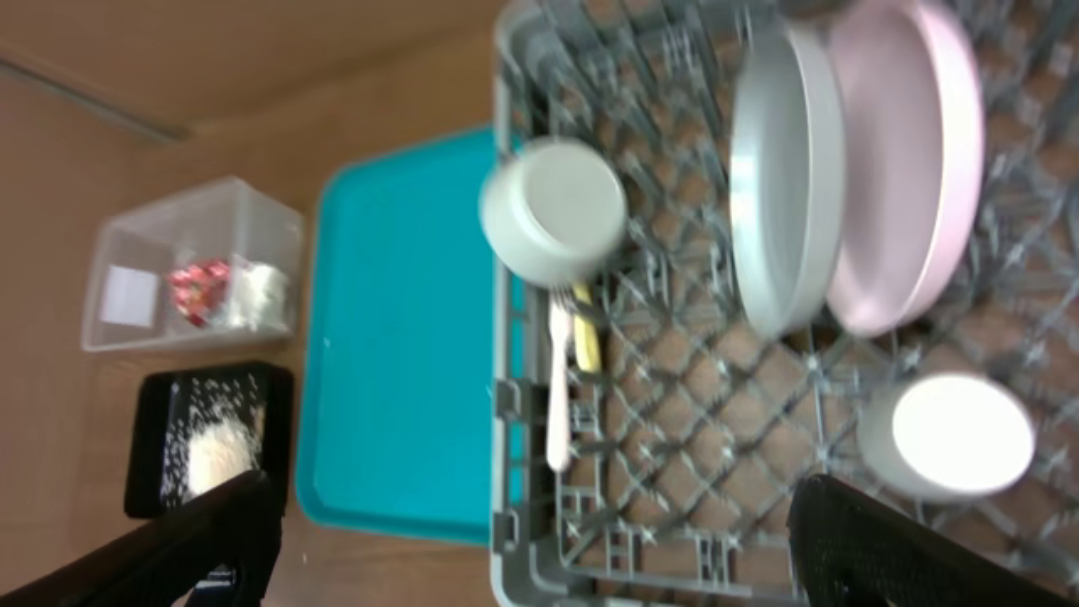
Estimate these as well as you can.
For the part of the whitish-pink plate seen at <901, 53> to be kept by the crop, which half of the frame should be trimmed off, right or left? left
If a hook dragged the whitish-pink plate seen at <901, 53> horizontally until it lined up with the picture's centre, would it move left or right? left
